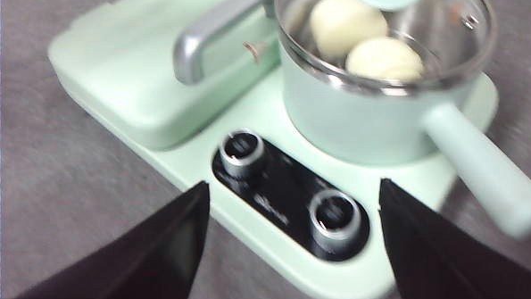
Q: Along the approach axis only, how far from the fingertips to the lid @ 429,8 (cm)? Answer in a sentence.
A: Along the tool axis, the lid @ 429,8 sits beyond the tool tip by 23.2 centimeters.
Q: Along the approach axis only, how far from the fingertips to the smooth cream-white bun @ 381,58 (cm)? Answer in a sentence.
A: Along the tool axis, the smooth cream-white bun @ 381,58 sits beyond the tool tip by 18.2 centimeters.
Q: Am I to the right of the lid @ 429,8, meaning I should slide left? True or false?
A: false
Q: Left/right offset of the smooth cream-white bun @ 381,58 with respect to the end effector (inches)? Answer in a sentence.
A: The side-to-side move that centers the gripper on the smooth cream-white bun @ 381,58 is 2.6 inches to the right.
